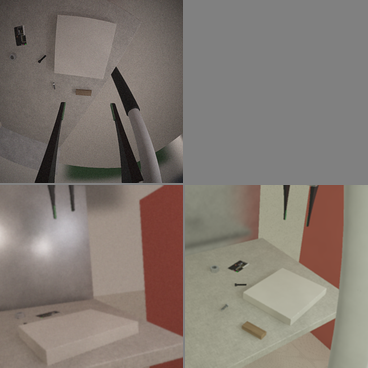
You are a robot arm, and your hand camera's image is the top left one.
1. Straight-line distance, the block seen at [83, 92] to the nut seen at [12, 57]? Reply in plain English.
They're about 382 mm apart.
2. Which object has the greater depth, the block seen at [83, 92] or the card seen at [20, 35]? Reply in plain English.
The block is the more distant one.
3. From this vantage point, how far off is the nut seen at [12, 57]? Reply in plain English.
Its depth is about 372 mm.
